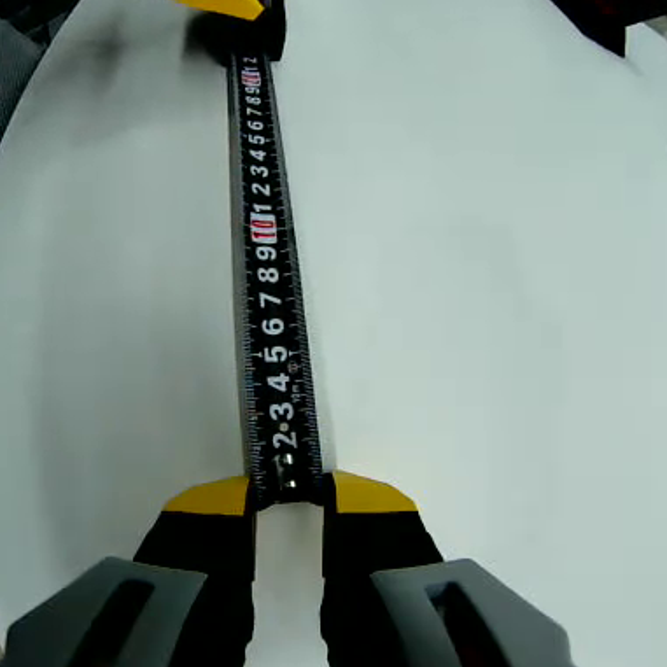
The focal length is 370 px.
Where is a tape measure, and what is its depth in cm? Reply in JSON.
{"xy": [277, 384], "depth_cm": 11.6}
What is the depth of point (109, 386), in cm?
13.6
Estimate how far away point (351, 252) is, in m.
0.152
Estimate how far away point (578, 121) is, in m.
0.181
